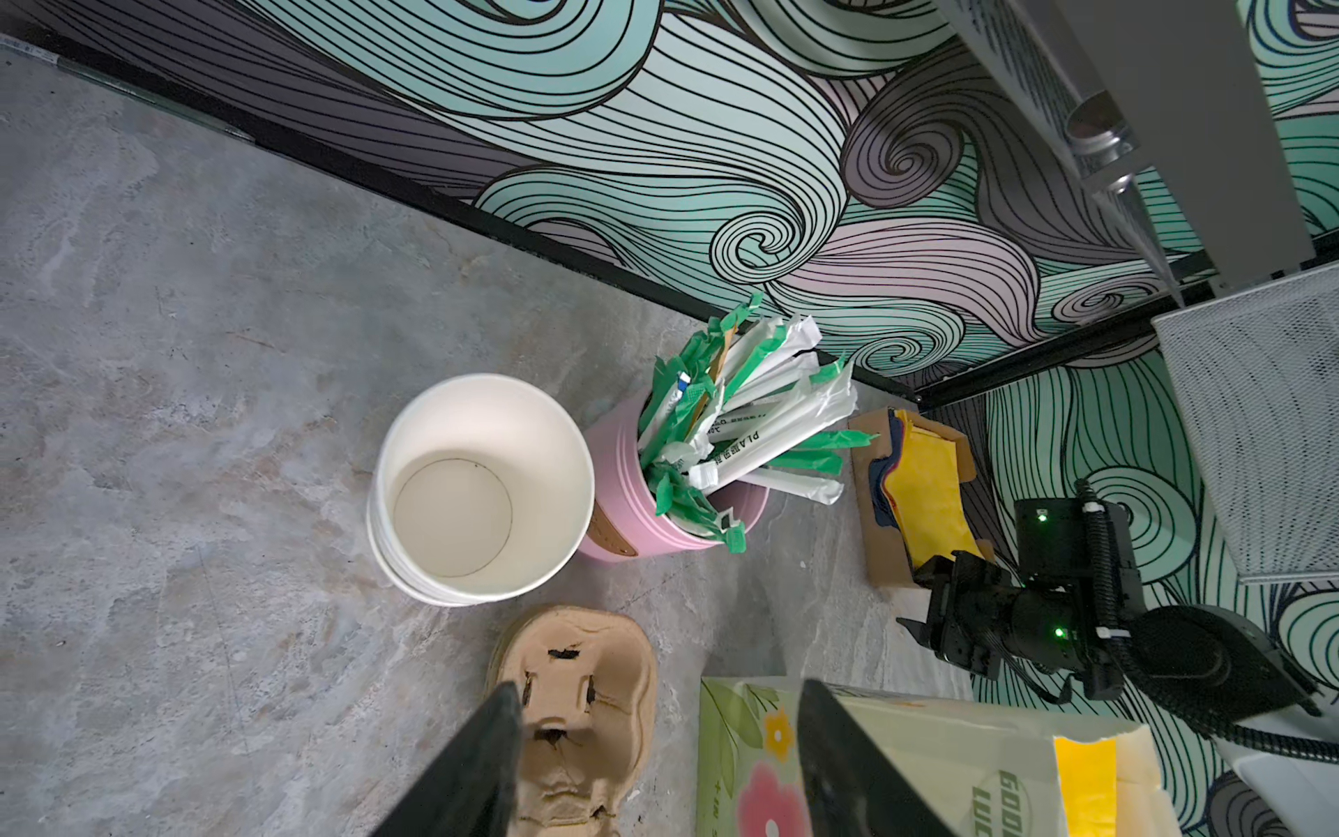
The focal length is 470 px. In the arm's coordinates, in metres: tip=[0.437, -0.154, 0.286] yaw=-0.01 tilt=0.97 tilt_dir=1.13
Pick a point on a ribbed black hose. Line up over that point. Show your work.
Ribbed black hose: pixel (1100, 573)
Where the gripper would land: (434, 657)
Error right in the image ≈ 0.421 m
Error up in the image ≈ 0.050 m
Image right, in the arm's axes = (cos(yaw), sin(yaw)) = (cos(-0.01), sin(-0.01)) = (1.000, -0.010)
Image up, in the arm's axes = (-sin(yaw), cos(yaw)) = (0.010, 1.000)
Move = error right × image right + error up × image up = 0.421 × (1.000, -0.010) + 0.050 × (0.010, 1.000) = (0.421, 0.046) m
New position = tip + move = (0.437, -0.154) + (0.421, 0.046) = (0.858, -0.108) m
Length of the move = √(0.421² + 0.046²) = 0.424 m
Lined up already (within 0.02 m)? 0.424 ≥ 0.02, so no
